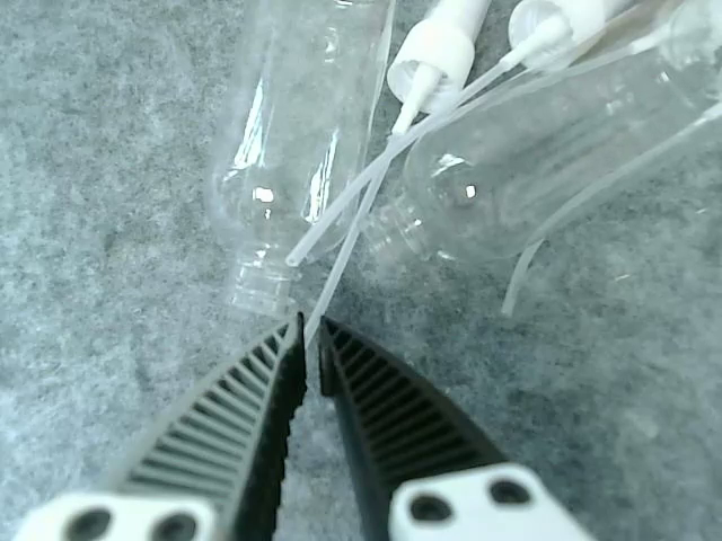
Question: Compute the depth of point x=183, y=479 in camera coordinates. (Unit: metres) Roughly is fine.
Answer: 0.08 metres

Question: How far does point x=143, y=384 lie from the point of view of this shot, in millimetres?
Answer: 155 millimetres

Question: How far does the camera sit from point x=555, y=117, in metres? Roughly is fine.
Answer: 0.16 metres

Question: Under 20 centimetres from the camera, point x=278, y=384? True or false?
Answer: True

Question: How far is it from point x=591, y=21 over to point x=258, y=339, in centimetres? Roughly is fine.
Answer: 14 centimetres

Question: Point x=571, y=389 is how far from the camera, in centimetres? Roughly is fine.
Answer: 15 centimetres

